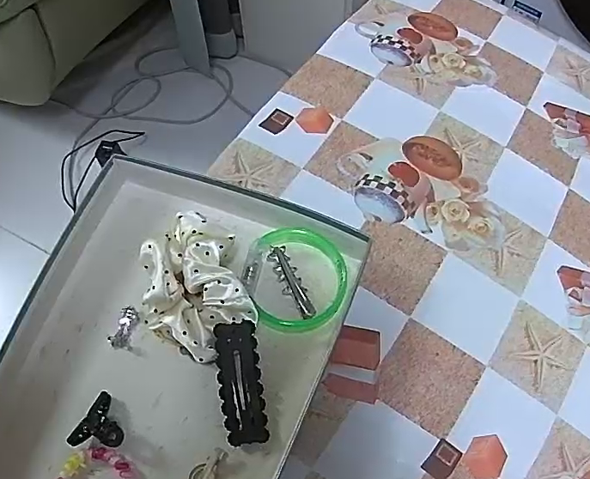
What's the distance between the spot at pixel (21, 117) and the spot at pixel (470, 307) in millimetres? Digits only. 1241
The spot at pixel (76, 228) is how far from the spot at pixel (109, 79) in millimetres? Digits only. 1021
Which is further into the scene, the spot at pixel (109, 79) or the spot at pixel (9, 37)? spot at pixel (109, 79)
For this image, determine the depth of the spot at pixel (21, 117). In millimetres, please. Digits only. 1223
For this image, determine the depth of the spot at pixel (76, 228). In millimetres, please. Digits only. 377
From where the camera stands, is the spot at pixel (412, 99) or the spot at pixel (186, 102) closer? spot at pixel (412, 99)
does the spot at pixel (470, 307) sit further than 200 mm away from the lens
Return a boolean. true
